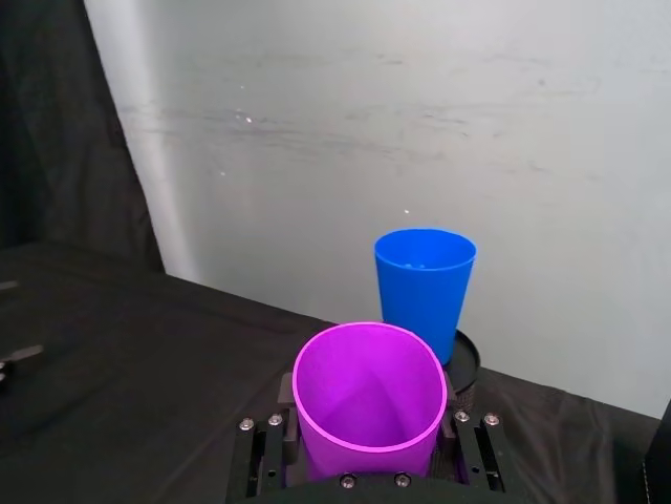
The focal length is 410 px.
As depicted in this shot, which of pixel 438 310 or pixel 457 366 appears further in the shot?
pixel 457 366

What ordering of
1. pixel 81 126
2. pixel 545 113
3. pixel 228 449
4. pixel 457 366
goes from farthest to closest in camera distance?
pixel 81 126 > pixel 545 113 > pixel 228 449 > pixel 457 366

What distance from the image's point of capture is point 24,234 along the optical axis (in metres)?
0.758

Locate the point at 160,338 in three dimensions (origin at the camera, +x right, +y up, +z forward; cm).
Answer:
(-19.9, -9.9, 47.2)

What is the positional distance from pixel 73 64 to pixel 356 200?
1.886 ft

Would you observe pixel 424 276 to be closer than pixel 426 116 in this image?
Yes

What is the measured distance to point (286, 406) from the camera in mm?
147

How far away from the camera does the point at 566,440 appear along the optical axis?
0.335 meters

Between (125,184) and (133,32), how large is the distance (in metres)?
0.307

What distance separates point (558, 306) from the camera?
25.81 inches

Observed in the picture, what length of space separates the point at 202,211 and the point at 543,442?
0.821 metres

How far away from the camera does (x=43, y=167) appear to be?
29.98 inches

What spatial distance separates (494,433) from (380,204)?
0.616 meters

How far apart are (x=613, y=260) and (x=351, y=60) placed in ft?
1.628

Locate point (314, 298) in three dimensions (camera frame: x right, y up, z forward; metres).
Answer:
(-0.045, -0.101, 0.902)

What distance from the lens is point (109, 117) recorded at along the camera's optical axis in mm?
809

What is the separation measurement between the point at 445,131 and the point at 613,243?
11.40 inches

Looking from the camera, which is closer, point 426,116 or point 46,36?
point 426,116

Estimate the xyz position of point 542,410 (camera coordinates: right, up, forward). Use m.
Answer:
(0.185, -0.140, 0.364)

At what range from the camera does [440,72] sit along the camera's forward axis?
0.601 meters

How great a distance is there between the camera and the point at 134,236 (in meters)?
0.899

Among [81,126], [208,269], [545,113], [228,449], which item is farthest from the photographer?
[208,269]

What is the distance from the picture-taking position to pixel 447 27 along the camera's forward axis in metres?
0.573
